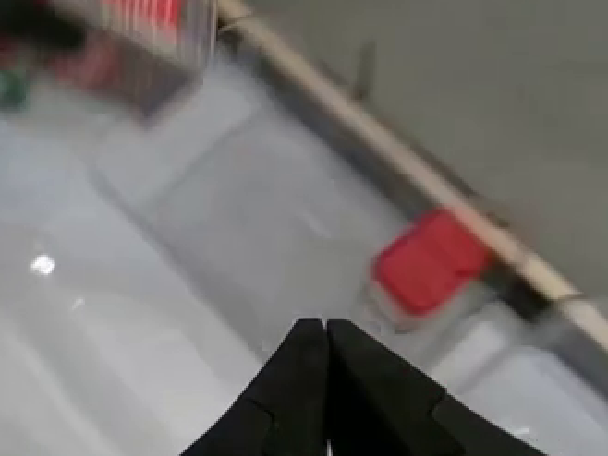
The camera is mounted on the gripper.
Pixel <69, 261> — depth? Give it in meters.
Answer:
~0.478 m
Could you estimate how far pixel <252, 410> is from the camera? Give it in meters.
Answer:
~0.069 m
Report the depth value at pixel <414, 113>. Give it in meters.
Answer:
~1.503 m
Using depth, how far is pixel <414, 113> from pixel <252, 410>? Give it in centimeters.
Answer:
~149.1 cm
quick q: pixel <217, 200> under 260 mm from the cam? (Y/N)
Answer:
N
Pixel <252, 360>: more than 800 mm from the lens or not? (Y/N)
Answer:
N
